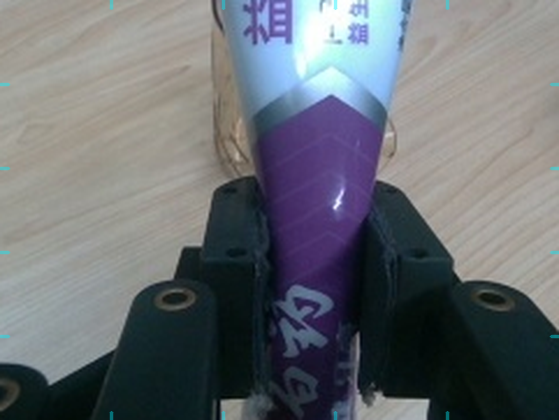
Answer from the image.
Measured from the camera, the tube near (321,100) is 8.3 cm away.
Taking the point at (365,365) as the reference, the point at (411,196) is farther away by 20.5 cm.
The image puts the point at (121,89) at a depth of 30.4 cm.
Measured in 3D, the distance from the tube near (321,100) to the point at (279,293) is 3.4 cm.
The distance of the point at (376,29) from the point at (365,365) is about 5.6 cm.
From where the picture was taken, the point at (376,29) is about 8.2 cm away.
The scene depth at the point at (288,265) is 8.9 cm.
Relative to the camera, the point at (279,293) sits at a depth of 9.1 cm.
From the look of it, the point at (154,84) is 31.0 cm from the camera.
